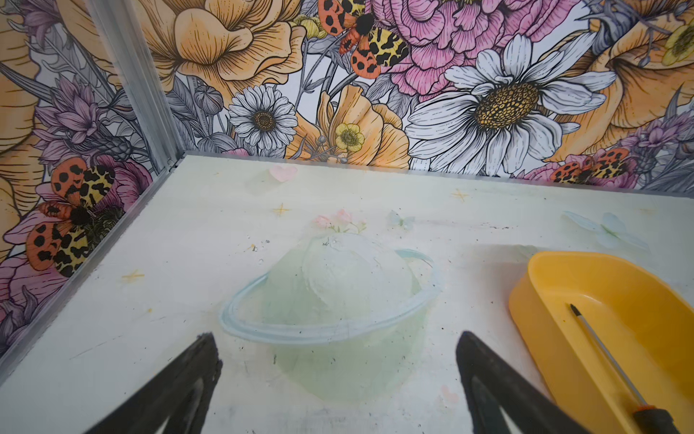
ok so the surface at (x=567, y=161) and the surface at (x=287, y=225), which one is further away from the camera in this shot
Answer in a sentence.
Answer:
Of the surface at (x=567, y=161) and the surface at (x=287, y=225), the more distant from the viewpoint is the surface at (x=567, y=161).
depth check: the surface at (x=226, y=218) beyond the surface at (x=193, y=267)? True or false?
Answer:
true
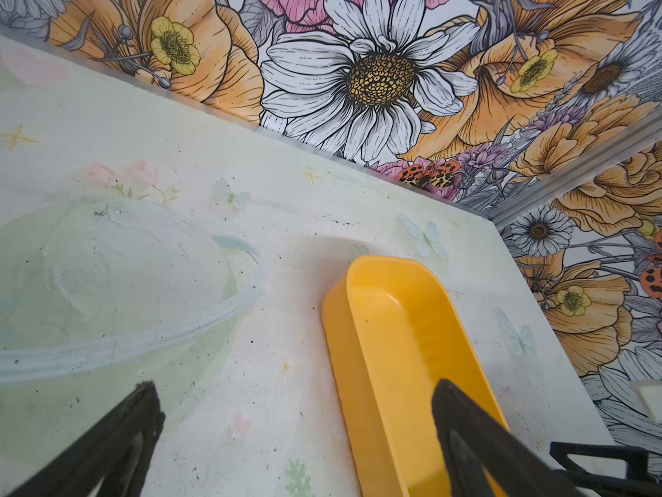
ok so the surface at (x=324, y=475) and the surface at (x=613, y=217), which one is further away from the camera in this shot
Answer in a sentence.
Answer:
Of the surface at (x=324, y=475) and the surface at (x=613, y=217), the more distant from the viewpoint is the surface at (x=613, y=217).
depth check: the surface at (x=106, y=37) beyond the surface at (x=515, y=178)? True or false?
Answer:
false
